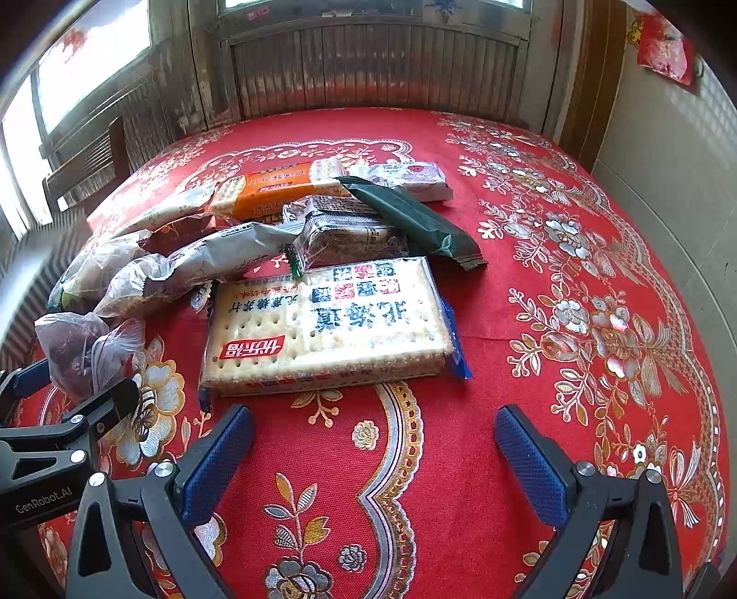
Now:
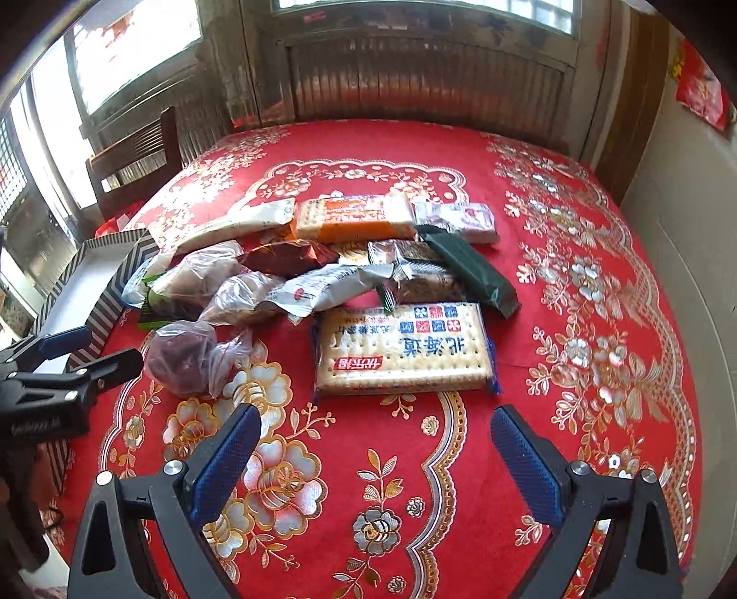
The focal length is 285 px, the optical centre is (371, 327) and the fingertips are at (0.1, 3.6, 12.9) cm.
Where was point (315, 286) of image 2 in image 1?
[192, 247]
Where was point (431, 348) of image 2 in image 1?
[355, 318]
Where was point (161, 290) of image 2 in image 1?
[70, 289]
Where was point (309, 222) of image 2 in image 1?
[224, 198]
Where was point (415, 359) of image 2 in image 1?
[332, 336]
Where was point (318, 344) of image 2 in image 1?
[208, 329]
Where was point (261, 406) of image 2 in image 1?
[151, 415]
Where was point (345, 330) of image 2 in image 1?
[239, 307]
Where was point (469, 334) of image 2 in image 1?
[413, 295]
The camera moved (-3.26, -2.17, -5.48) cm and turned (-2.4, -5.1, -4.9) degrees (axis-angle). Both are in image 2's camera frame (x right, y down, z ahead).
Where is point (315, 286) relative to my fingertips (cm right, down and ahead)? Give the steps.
Match in image 1: (192, 247)
Lens distortion: too large to triangulate
Depth ≈ 16.0 cm
Right of the camera = (x - centre x) · depth / focal length = (315 - 371) · 16.0 / 285 = -3.1 cm
Down from the camera = (y - centre y) · depth / focal length = (286 - 327) · 16.0 / 285 = -2.3 cm
Offset = (right, down, depth) - fingertips = (-3.1, -2.3, 16.0) - (0.1, 3.6, 12.9) = (-3.2, -5.9, 3.1) cm
If I closed now, would that point be between the fingertips? no
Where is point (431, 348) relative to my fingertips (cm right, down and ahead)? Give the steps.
Match in image 1: (355, 318)
Lens distortion: small
Corrected for the turn = (355, 318) rotated by (2.4, 5.1, 4.9) degrees = (382, 306)
Disparity in x = 382 - 431 = -49 px
Pixels from centre = 382 - 371 = 11 px
Depth = (focal length · move right - pixels from centre · move ahead) / disparity = (285 · (-3.26) - 11 · (-5.48)) / (-49) = (-929.1 - (-60.28)) / (-49) = -868.82 / (-49) = 17.7 cm
Right of the camera = (x - centre x) · depth / focal length = (431 - 371) · 17.7 / 285 = 3.7 cm
Down from the camera = (y - centre y) · depth / focal length = (348 - 327) · 17.7 / 285 = 1.3 cm
Offset = (right, down, depth) - fingertips = (3.7, 1.3, 17.7) - (0.1, 3.6, 12.9) = (3.6, -2.3, 4.8) cm
If I closed now, would that point be between the fingertips? no
